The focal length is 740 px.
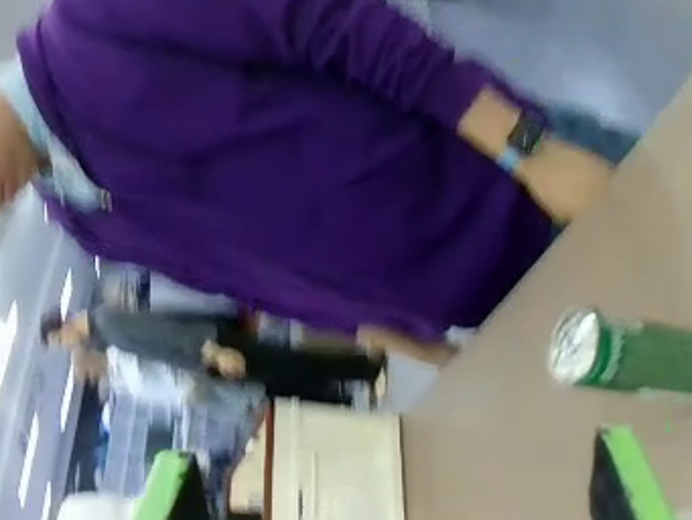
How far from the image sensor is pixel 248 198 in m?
0.784

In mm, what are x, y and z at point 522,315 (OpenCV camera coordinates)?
(206, 66, 848)

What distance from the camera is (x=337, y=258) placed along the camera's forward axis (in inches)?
32.66

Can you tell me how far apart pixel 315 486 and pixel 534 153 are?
1.672 ft

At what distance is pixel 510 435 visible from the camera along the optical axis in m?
0.795

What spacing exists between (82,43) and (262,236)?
285mm

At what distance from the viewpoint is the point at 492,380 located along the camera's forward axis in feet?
2.846

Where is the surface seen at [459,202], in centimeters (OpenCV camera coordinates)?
(12.9, -6.5, 83.3)

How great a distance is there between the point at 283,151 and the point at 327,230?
103mm

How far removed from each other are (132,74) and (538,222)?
0.504m

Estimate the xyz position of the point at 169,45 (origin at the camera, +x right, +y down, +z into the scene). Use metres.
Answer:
(-0.179, -0.217, 0.716)

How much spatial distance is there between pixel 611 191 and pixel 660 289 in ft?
0.449

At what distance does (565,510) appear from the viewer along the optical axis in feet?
2.153

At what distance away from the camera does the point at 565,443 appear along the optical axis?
687 millimetres

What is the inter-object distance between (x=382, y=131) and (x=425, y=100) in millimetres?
67

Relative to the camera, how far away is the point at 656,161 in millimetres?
635

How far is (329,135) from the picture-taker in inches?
30.10

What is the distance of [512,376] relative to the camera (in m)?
0.831
